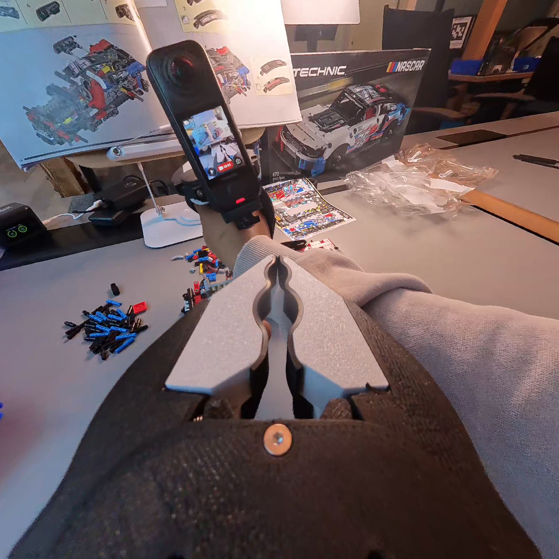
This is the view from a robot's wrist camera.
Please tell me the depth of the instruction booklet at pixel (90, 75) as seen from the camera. 12.1 inches.
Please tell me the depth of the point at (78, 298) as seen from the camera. 14.3 inches.
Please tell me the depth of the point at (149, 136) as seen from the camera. 14.0 inches.
